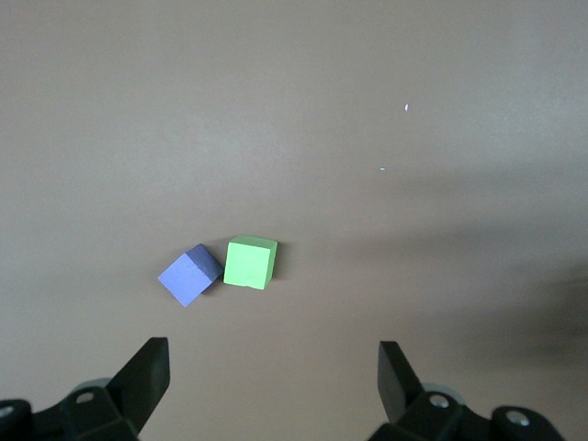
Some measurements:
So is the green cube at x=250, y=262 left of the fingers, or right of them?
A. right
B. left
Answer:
B. left
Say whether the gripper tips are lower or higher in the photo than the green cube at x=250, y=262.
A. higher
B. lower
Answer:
B. lower
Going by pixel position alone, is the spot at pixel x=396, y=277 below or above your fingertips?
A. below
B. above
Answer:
B. above
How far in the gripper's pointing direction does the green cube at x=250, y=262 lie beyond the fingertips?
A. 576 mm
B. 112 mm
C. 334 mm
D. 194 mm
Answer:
C. 334 mm
